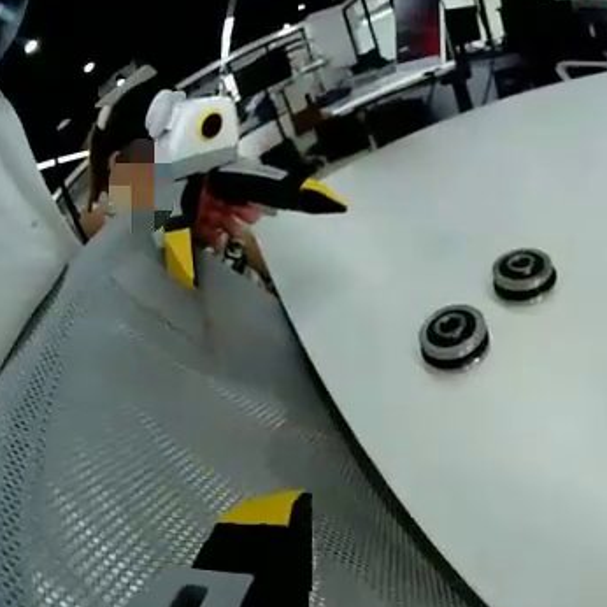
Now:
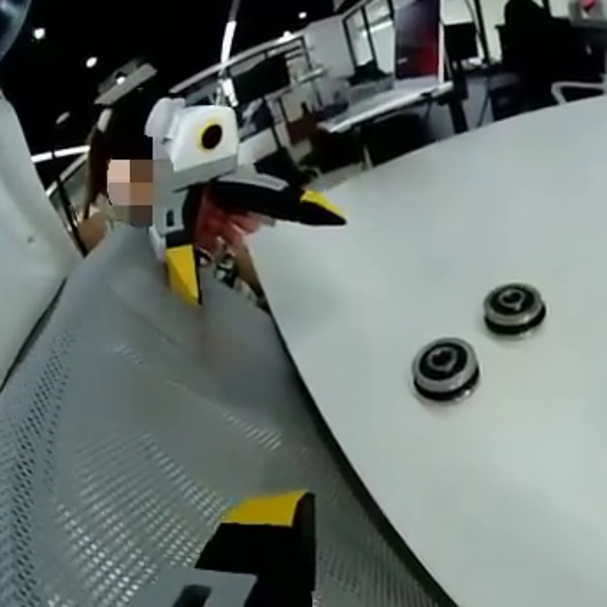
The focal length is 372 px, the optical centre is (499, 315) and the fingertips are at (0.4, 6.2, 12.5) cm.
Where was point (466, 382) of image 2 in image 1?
[475, 349]
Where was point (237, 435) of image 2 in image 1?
[240, 414]
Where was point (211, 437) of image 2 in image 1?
[213, 417]
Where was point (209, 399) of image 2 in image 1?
[210, 377]
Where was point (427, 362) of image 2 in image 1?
[434, 329]
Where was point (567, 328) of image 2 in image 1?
[577, 295]
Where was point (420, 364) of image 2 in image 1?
[427, 331]
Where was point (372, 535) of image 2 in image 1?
[381, 513]
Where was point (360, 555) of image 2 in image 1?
[368, 532]
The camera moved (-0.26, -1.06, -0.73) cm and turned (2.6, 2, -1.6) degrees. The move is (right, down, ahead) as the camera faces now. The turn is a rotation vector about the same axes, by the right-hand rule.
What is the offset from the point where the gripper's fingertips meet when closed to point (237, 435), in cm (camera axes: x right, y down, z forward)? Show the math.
Match in image 1: (240, 414)
Lens distortion: too large to triangulate
Depth ~ 17.7 cm
Right of the camera ~ -15.9 cm
Down from the camera ~ 7.4 cm
Offset = (right, down, depth) - fingertips = (-15.9, 7.4, 17.7) - (0.4, 6.2, 12.5) = (-16.3, 1.2, 5.2) cm
Would closing now pinch that exact spot? no
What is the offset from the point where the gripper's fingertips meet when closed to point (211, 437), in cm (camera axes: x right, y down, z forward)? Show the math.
Match in image 1: (213, 417)
Lens distortion: too large to triangulate
Depth ~ 15.5 cm
Right of the camera ~ -16.3 cm
Down from the camera ~ 6.9 cm
Offset = (right, down, depth) - fingertips = (-16.3, 6.9, 15.5) - (0.4, 6.2, 12.5) = (-16.7, 0.7, 3.0) cm
Would closing now pinch that exact spot? no
